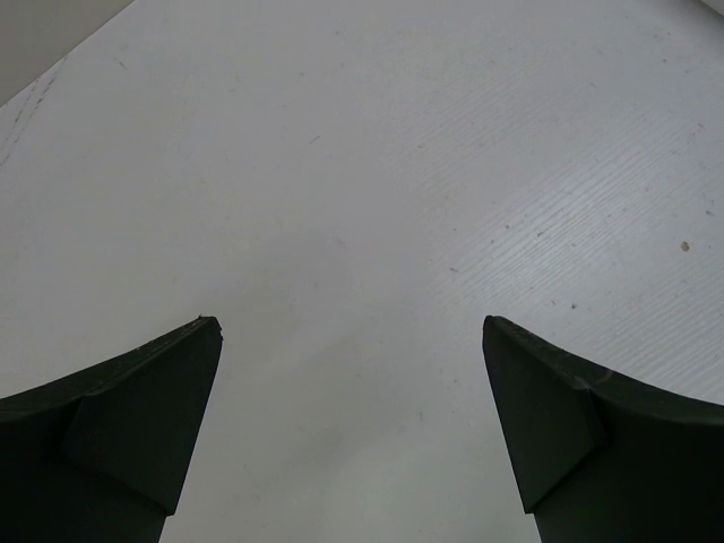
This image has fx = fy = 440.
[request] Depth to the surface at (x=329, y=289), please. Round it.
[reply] That's 12 inches.
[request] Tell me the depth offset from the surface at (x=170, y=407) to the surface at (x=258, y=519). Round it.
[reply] The surface at (x=258, y=519) sits 6 inches further back.
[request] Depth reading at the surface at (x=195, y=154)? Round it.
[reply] Looks like 14 inches.
